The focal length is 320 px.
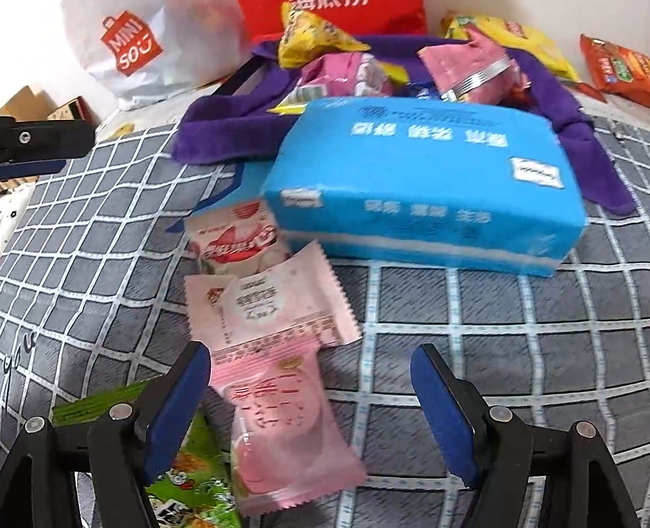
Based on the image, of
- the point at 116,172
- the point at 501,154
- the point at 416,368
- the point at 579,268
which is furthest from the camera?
the point at 116,172

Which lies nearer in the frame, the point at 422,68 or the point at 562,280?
the point at 562,280

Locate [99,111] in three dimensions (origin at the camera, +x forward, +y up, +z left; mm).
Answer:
(612, 391, 572)

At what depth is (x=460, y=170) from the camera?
13.0 centimetres

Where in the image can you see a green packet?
(194,488)

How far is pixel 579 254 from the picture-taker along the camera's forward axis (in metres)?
0.156

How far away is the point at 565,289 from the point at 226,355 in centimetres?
18.2

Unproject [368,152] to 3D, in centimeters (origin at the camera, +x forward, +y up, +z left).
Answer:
(14.4, 5.2, -2.1)

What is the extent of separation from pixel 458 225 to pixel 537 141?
0.068m

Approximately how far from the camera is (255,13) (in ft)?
1.033

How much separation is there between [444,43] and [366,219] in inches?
11.62

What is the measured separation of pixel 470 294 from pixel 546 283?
0.049m

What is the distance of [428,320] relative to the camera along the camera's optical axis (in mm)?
154

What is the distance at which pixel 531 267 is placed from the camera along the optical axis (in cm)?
14.8

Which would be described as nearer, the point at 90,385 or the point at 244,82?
the point at 90,385

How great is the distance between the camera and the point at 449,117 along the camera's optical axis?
150 mm

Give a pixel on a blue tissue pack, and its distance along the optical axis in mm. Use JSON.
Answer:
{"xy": [420, 189], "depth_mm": 130}

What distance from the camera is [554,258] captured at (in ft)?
0.442

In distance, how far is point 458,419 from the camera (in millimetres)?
73
